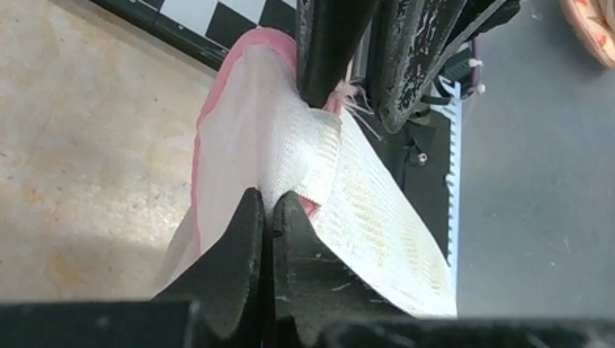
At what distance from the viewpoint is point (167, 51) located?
0.400 metres

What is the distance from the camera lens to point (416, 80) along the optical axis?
0.151 m

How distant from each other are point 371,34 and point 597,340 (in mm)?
115

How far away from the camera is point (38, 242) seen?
0.318m

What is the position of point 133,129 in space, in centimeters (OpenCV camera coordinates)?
(-11.6, -3.0, 36.9)

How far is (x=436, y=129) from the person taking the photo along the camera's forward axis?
0.531 meters

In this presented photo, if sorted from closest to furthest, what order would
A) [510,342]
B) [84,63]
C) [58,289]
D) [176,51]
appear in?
[510,342]
[58,289]
[84,63]
[176,51]

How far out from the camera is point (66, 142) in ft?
1.119

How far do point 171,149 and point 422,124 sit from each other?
0.804 feet

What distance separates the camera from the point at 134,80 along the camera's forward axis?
37.9cm

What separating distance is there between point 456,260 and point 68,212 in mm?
326

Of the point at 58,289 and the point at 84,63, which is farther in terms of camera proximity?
the point at 84,63

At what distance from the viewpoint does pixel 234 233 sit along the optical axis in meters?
0.112

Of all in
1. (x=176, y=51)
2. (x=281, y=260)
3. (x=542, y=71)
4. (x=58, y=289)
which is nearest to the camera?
(x=281, y=260)

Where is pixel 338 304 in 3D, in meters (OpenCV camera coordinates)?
(0.004, 0.018, 0.080)

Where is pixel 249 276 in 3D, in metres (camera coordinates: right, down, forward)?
(-0.009, 0.016, 0.091)

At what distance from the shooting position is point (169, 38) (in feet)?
1.267

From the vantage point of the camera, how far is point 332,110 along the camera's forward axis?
155 millimetres

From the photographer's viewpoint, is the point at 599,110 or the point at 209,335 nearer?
the point at 209,335

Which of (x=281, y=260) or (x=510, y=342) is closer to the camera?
(x=510, y=342)

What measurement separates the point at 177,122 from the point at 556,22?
558 millimetres

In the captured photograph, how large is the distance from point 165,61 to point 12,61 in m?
0.103

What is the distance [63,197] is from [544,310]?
1.457 feet
